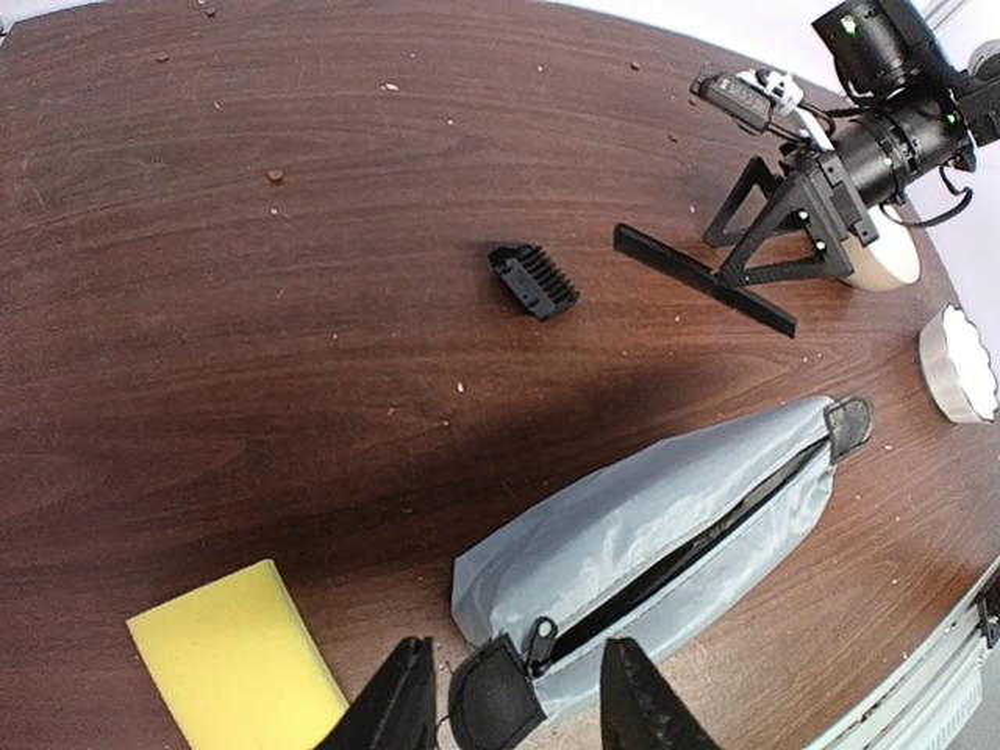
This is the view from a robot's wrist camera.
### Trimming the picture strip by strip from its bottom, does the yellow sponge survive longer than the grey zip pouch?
no

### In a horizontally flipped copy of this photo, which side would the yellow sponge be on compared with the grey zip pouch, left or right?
right

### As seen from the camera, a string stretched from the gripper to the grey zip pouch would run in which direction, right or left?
right

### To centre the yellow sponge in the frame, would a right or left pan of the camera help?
left

